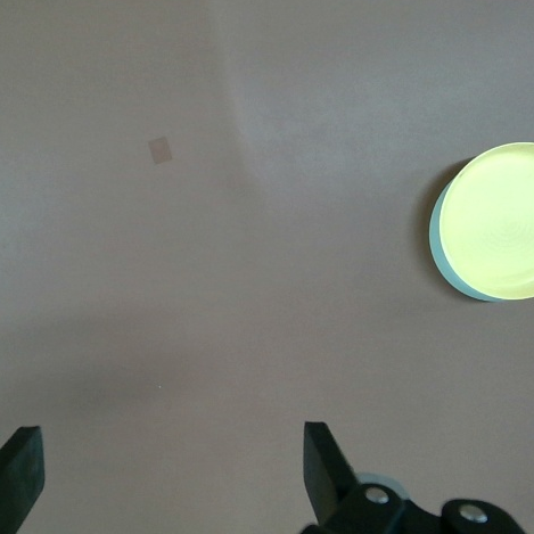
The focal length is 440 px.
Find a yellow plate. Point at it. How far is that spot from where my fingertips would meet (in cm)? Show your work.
Where the fingertips would meet: pixel (175, 432), depth ≈ 16.4 cm
Yellow plate: pixel (501, 214), depth ≈ 54.5 cm
Ahead = object depth − fingertip depth = 54.5 − 16.4 = 38.1 cm
Right of the fingertips ≈ 38.2 cm
Down from the fingertips ≈ -12.6 cm
Straight-line distance = √(ahead² + right² + down²) = √(38.1² + 38.2² + (-12.6)²) = 55.4 cm
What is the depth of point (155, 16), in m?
0.534
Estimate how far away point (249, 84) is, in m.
0.540
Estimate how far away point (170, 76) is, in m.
0.541
